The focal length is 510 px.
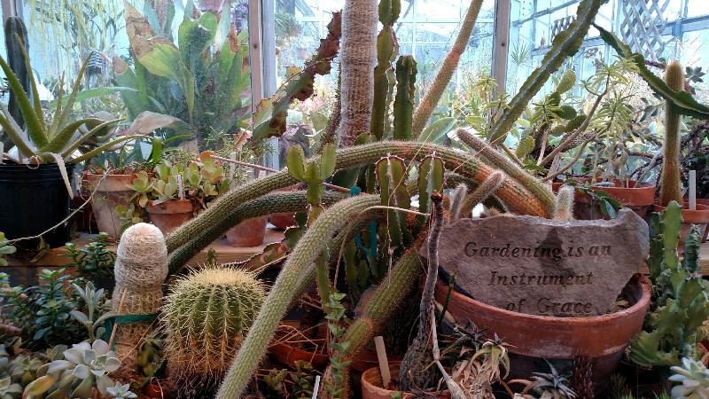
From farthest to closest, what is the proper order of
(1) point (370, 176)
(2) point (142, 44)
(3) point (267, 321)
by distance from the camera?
(2) point (142, 44)
(1) point (370, 176)
(3) point (267, 321)

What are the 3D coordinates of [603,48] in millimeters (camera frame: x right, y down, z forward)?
(933, -565, 1907)

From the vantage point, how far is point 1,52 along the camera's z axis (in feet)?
6.63

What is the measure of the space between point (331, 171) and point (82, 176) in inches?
38.2

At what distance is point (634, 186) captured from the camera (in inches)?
47.4

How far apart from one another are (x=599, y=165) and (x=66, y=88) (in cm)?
191

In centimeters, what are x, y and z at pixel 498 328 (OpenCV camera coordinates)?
(18, 16, 65)

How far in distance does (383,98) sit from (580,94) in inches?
51.9

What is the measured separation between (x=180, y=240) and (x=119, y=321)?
17 cm

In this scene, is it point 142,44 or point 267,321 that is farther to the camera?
point 142,44

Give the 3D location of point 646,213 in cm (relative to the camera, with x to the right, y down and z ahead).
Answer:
(66, 3, 115)

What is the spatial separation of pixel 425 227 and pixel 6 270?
1.04 m

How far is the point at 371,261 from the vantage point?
85 centimetres

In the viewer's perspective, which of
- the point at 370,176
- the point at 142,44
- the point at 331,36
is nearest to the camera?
the point at 370,176

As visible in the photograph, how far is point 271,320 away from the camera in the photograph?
2.07ft

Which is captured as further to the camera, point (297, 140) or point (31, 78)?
point (297, 140)

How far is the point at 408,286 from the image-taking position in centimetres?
76

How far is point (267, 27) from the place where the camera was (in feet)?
6.26

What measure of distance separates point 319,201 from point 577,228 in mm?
363

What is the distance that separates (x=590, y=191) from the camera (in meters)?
0.96

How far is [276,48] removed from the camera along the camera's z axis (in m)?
1.95

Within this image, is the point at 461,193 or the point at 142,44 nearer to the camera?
the point at 461,193

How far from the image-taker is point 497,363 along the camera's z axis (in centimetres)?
60
